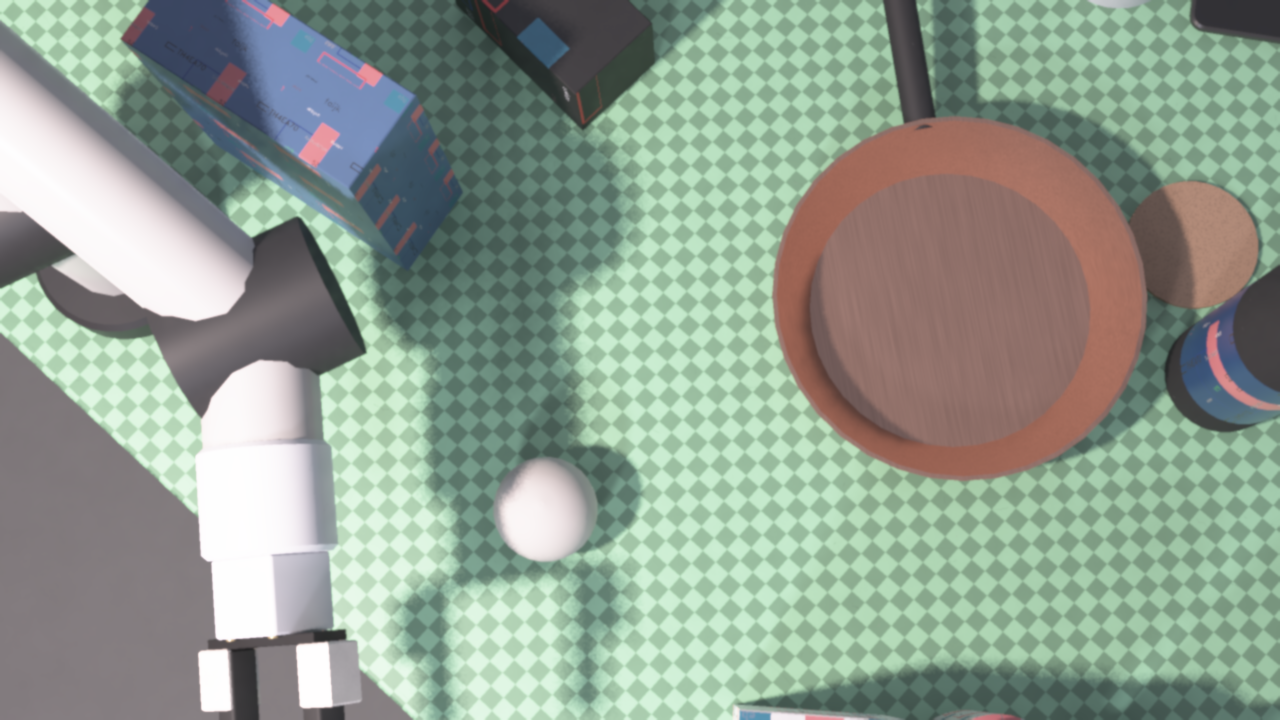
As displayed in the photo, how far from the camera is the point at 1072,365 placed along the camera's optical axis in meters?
1.153

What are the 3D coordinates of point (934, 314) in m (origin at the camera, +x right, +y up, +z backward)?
(0.196, 0.030, -1.162)

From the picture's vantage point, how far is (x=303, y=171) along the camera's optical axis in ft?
3.402

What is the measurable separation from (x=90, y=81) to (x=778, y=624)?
0.603m

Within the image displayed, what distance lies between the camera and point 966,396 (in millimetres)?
1152

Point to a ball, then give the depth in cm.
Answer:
[545, 509], 108.5 cm

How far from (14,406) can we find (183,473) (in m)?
1.054

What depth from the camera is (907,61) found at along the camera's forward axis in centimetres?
114.5

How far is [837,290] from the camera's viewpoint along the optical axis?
3.830 ft

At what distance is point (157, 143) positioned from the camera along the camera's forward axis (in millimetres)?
1205

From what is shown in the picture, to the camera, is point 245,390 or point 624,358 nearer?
point 245,390

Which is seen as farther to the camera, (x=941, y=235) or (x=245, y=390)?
(x=941, y=235)

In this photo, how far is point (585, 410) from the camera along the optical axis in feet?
3.814

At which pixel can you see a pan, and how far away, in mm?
(957, 289), 1165 mm

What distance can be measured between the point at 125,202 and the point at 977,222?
564 mm

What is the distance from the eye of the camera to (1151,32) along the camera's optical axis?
1.196 metres

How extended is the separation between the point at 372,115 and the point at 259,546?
25.1 centimetres

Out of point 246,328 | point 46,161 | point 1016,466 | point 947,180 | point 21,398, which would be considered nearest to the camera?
point 46,161

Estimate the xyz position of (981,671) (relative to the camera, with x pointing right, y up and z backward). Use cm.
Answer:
(22.0, -20.1, -112.4)
